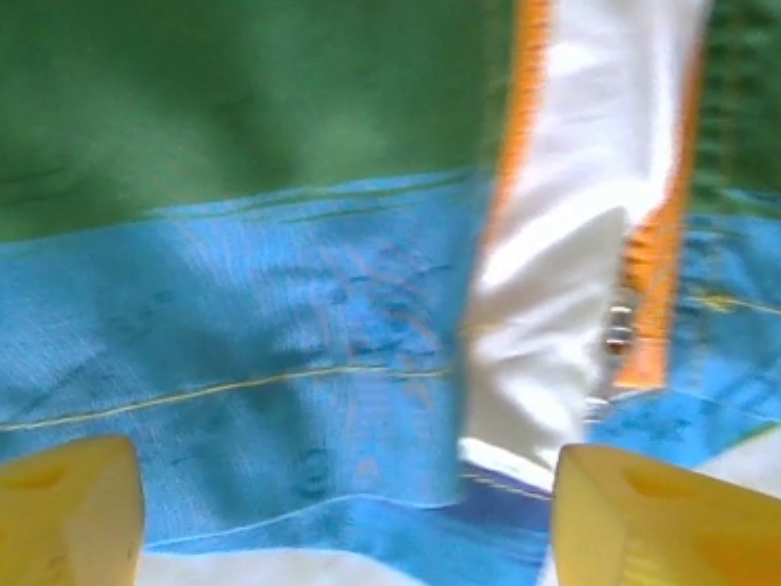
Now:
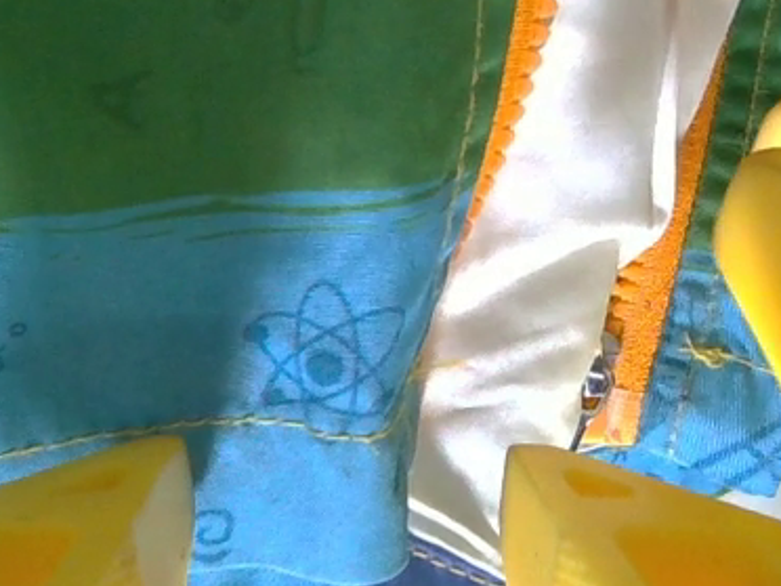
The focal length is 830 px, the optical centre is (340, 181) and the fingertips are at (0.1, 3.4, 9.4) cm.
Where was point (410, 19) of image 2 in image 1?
[440, 47]
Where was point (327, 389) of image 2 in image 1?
[400, 335]
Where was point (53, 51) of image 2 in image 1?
[182, 81]
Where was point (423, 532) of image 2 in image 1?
[482, 461]
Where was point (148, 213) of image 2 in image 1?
[256, 202]
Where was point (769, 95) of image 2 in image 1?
[740, 81]
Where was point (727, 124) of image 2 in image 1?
[709, 108]
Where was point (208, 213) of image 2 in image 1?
[301, 201]
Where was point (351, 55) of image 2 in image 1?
[400, 74]
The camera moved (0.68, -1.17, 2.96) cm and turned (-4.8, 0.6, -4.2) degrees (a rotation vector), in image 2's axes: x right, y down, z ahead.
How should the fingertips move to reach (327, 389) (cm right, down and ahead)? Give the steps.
In image 1: (400, 335)
Lens distortion: small
Corrected for the turn = (400, 335) rotated by (4.8, -0.6, 4.2) degrees = (382, 268)
Disparity in y = 268 − 389 = -121 px
Pixels from centre = 268 − 181 = 87 px
Depth = (focal length × move down − pixels from centre × move ahead) ÷ disparity = (830 × (-1.17) − 87 × 2.96) ÷ (-121) = (-971.1 − 257.52) ÷ (-121) = -1228.62 ÷ (-121) = 10.2 cm
Right of the camera = (x − centre x) × depth ÷ focal length = (327 − 340) × 10.2 ÷ 830 = -0.2 cm
Down from the camera = (y − centre y) × depth ÷ focal length = (389 − 181) × 10.2 ÷ 830 = 2.6 cm
Offset = (right, down, depth) − fingertips = (-0.2, 2.6, 10.2) − (0.1, 3.4, 9.4) = (-0.3, -0.8, 0.8) cm
Would the fingertips close on that exact spot? maybe
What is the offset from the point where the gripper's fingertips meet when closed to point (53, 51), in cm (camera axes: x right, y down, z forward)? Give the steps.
In image 1: (182, 81)
Lens distortion: small
Corrected for the turn = (182, 81) rotated by (4.8, -0.6, 4.2) degrees = (181, -3)
Disparity in x = 181 − 53 = 128 px
Pixels from centre = 181 − 340 = -159 px
Depth = (focal length × move right − pixels from centre × move ahead) ÷ disparity = (830 × 0.68 − (-159) × 2.96) ÷ 128 = (564.4 − (-470.64)) ÷ 128 = 1035.04 ÷ 128 = 8.1 cm
Right of the camera = (x − centre x) × depth ÷ focal length = (53 − 340) × 8.1 ÷ 830 = -2.8 cm
Down from the camera = (y − centre y) × depth ÷ focal length = (51 − 181) × 8.1 ÷ 830 = -1.3 cm
Offset = (right, down, depth) − fingertips = (-2.8, -1.3, 8.1) − (0.1, 3.4, 9.4) = (-2.9, -4.7, -1.3) cm
Would the fingertips close on that exact spot? no
